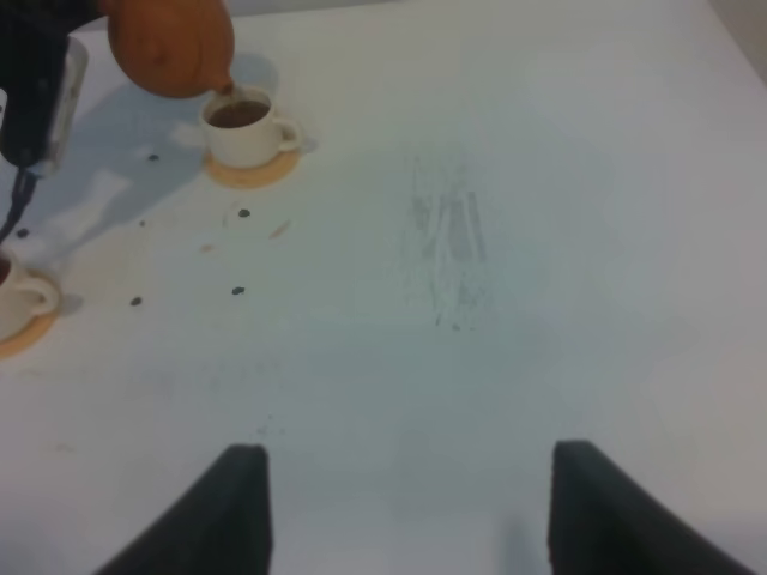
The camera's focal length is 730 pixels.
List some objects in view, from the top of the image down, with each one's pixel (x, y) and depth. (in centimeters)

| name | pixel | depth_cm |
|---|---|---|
| white coffee cup | [255, 144] | 52.5 |
| round wooden coaster | [282, 165] | 54.7 |
| white coffee cup | [24, 297] | 44.7 |
| round wooden coaster | [36, 330] | 46.1 |

